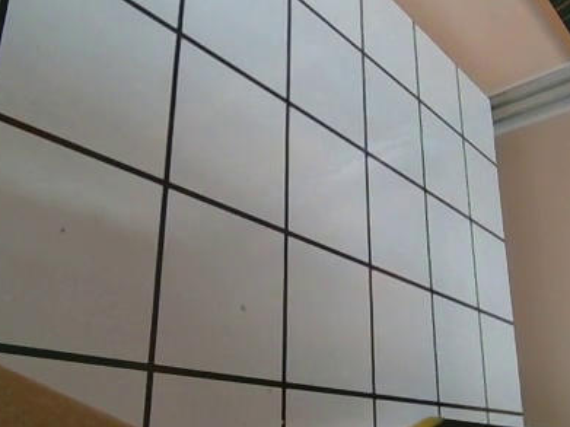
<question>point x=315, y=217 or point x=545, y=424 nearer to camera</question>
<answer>point x=315, y=217</answer>
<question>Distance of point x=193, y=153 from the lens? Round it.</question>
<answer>0.34 metres</answer>
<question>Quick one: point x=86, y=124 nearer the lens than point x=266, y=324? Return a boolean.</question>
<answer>true</answer>
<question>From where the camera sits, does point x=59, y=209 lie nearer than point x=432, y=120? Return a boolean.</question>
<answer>true</answer>
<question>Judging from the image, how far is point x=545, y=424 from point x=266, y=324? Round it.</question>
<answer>0.47 metres</answer>
